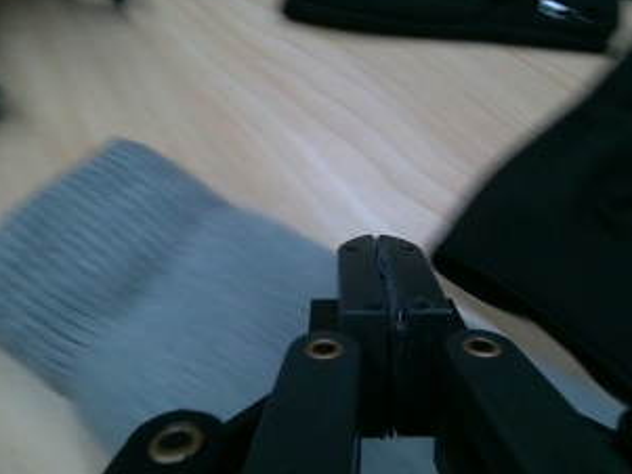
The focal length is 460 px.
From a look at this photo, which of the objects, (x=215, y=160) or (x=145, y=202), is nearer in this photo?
(x=145, y=202)

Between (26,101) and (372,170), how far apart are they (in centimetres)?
17.5

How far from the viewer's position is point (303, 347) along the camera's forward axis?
0.070 metres

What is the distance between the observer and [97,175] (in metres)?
0.190

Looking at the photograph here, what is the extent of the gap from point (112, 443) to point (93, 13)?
0.240 metres

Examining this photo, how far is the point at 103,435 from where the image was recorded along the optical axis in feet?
0.460

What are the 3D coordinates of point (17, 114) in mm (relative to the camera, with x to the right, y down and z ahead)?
(-144, -59, 227)

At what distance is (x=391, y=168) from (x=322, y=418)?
157 mm

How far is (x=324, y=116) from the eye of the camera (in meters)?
0.217

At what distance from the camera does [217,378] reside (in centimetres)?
14.4

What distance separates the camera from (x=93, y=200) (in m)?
0.183

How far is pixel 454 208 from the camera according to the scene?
188 millimetres

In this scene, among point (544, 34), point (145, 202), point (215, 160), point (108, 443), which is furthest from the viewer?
point (544, 34)

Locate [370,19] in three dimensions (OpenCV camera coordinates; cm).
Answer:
(2.9, -11.4, 23.9)

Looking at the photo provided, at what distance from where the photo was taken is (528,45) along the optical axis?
0.235 m

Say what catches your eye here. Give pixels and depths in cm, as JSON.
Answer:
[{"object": "grey mitten", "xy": [133, 273], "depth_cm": 16.9}]

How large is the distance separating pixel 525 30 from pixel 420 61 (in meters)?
0.057

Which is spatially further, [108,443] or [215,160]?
[215,160]
